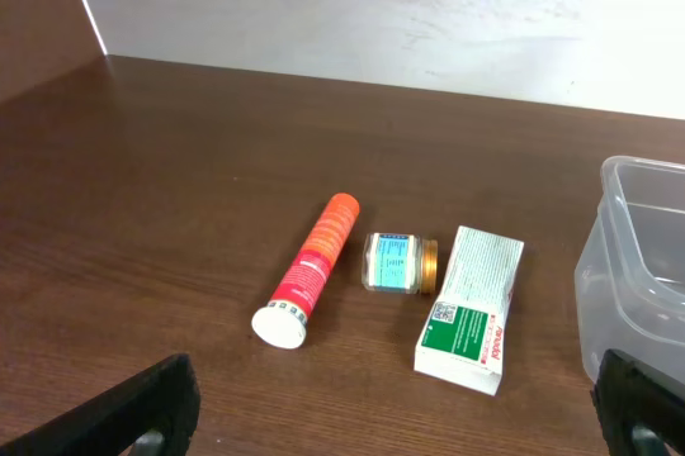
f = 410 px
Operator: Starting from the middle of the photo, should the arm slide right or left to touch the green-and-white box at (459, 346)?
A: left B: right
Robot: B
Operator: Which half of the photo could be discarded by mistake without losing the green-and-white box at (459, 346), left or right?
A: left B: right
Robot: A
